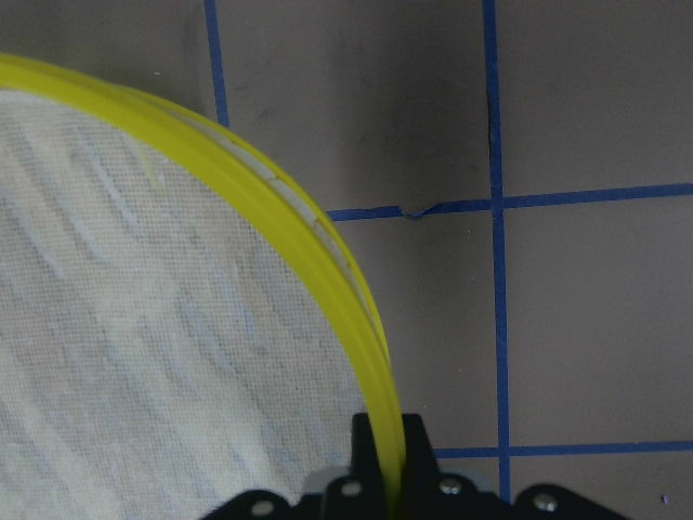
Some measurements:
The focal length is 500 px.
Input: Which object has the greater depth, the point at [366, 239] or the point at [175, 385]?
Output: The point at [366, 239]
Input: how far the point at [342, 217] from the point at [4, 380]
Output: 31.0cm
Input: Looking at this photo, what's the depth of the point at [48, 369]?
Output: 18.5cm
Input: Need to know the nearer one: the point at [342, 217] or the point at [4, 380].
Output: The point at [4, 380]
Input: If I'm looking through this camera, how far away is the point at [524, 424]?
Output: 47.6cm
Input: Estimate how far from the lens the point at [668, 416] is.
Output: 46.1cm
